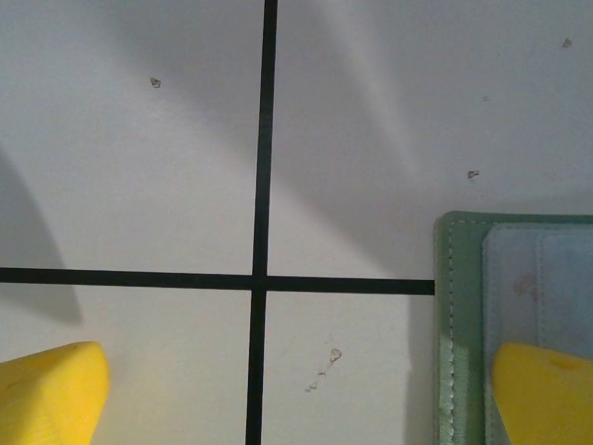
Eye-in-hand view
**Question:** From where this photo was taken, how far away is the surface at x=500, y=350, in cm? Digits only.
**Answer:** 9.2

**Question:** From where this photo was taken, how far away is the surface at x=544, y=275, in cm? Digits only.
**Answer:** 10.3

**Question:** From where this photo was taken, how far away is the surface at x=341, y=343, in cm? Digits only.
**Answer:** 10.2

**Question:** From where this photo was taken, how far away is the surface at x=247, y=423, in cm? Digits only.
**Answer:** 9.9

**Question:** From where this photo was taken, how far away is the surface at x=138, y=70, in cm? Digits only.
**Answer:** 11.3

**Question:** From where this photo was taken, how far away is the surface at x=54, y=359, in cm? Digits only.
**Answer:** 8.0

